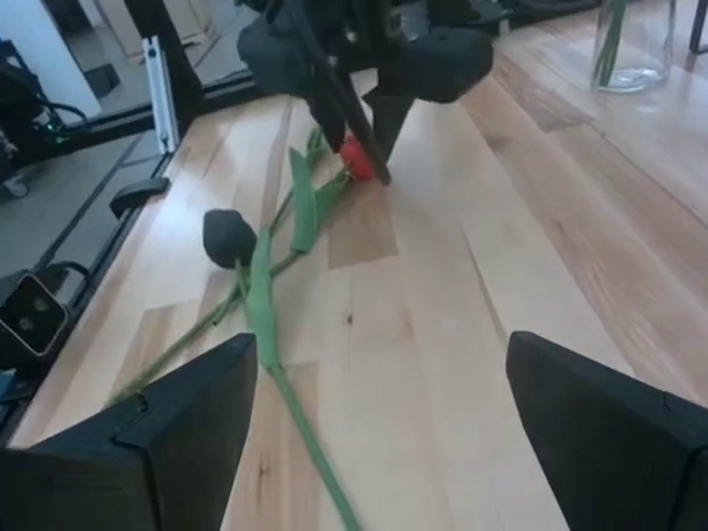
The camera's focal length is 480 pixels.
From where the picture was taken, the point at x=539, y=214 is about 30.3cm away.
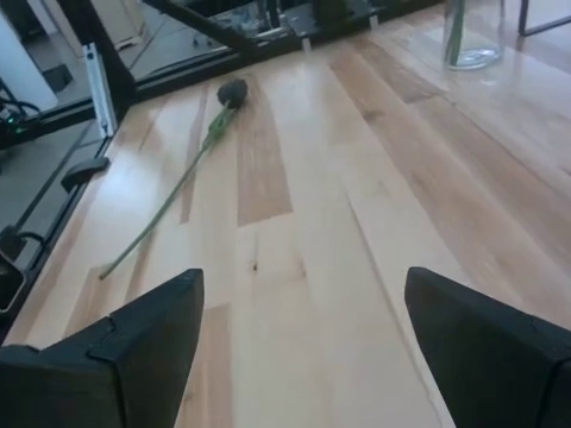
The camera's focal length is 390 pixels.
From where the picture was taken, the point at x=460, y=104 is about 36.0cm away.
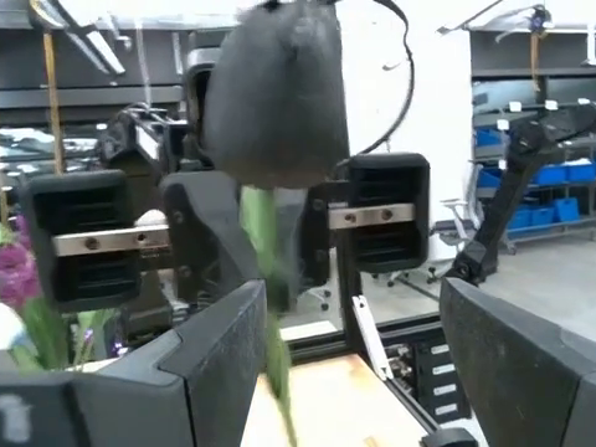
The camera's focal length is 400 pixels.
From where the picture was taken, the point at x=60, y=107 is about 417.7cm away.
